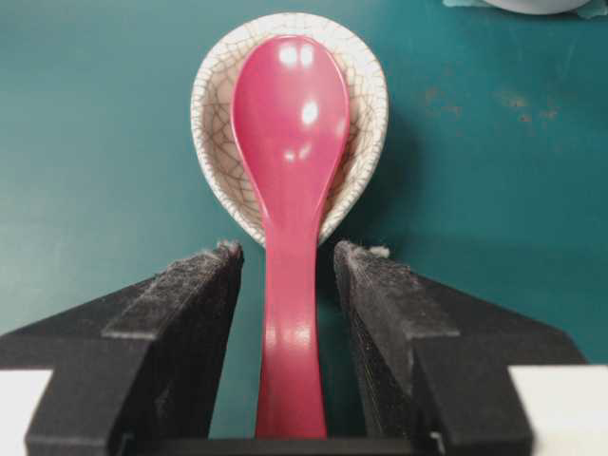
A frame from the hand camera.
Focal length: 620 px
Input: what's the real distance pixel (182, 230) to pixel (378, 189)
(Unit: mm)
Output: Looks like 66 mm.
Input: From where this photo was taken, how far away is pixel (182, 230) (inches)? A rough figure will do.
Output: Its depth is about 8 in.
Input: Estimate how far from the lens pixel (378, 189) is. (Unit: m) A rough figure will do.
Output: It's 0.21 m away.
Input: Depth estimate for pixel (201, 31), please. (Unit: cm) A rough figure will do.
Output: About 24 cm from the camera.
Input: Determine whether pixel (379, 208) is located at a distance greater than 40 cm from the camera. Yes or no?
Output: No
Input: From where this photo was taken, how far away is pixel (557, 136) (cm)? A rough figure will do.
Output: It's about 22 cm away.
